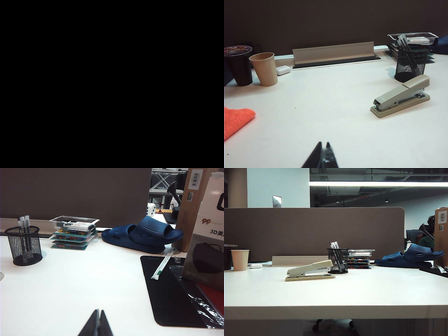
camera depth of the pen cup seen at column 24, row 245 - 459 mm
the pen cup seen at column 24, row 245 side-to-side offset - Left by 254 mm
